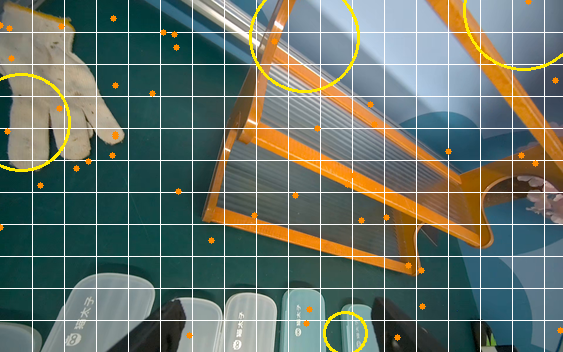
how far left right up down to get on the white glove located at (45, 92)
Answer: 274 mm to the left, then 81 mm up
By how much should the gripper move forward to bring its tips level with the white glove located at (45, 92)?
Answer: approx. 196 mm
